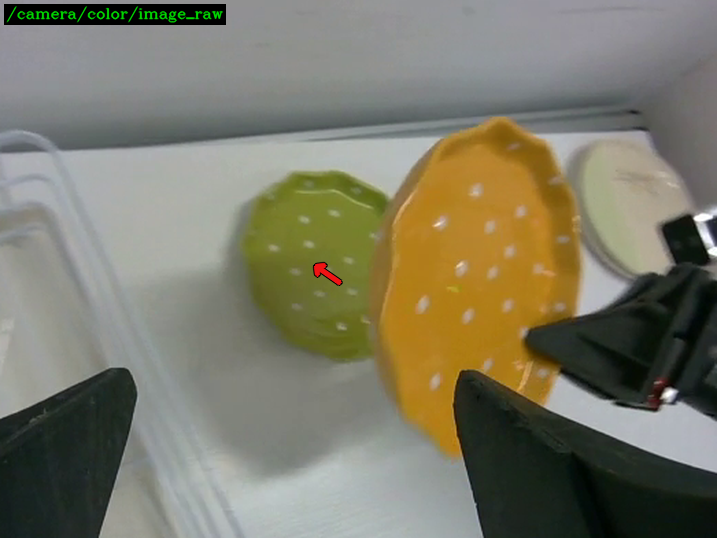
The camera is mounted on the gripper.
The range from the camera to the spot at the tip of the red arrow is 51 centimetres.
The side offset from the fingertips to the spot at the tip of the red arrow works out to 1 centimetre right.
